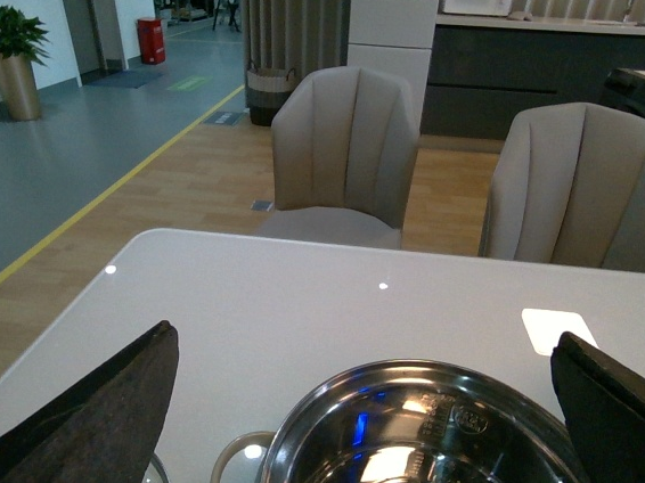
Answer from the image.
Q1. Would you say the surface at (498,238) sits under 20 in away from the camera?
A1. Nope

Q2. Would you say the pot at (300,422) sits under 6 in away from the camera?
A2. Nope

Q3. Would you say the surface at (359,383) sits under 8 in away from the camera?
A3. Nope

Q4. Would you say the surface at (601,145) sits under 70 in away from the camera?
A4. Yep

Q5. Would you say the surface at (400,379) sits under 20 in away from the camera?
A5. Yep

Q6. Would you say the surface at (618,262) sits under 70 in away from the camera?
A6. Yep

